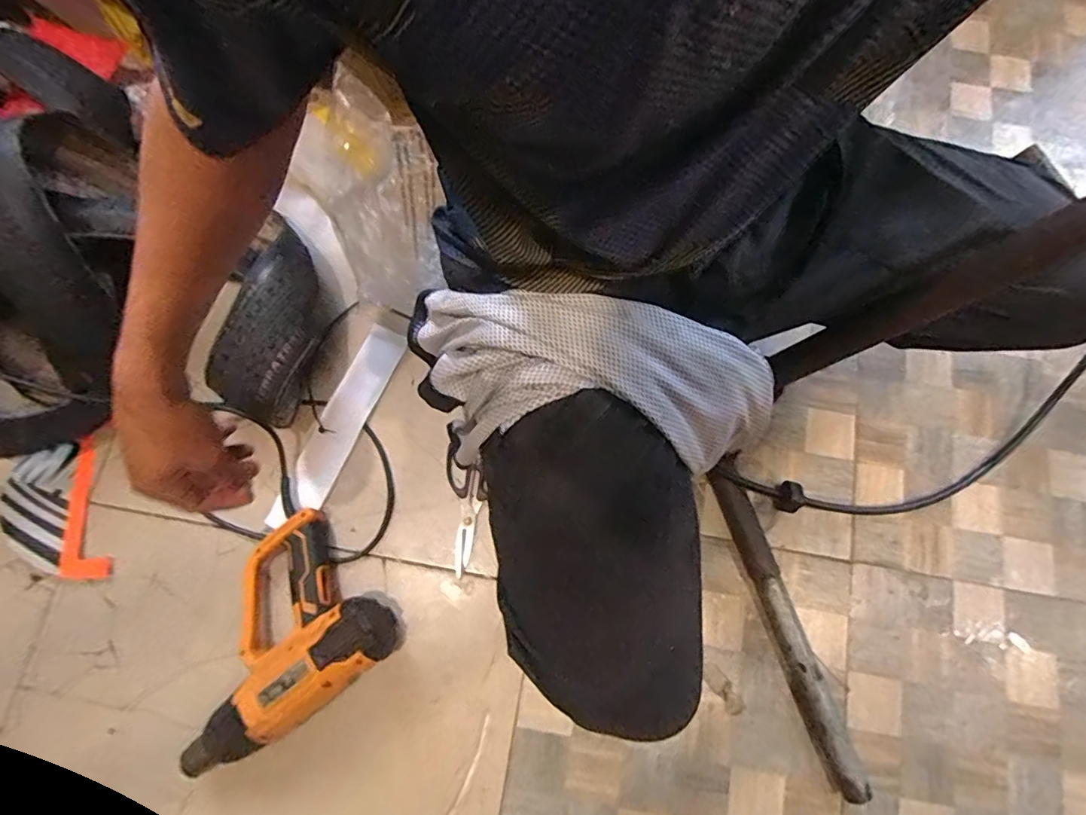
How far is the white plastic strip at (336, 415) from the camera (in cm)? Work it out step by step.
Endpoints: (393, 313), (278, 525)
True size: about 32.9 cm
Apparent size = sqrt((393 - 278)^2 + (525 - 313)^2) = 241 px
Focal length: about 530 px
Depth = focal length * true size / apparent size = 530 * 32.9 / 241 = 72.4 cm
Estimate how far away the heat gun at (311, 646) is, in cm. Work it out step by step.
Endpoints: (180, 769), (392, 602)
True size: about 31.7 cm
Apparent size = sqrt((392 - 180)^2 + (769 - 602)^2) = 270 px
Depth = focal length * true size / apparent size = 530 * 31.7 / 270 = 62.2 cm
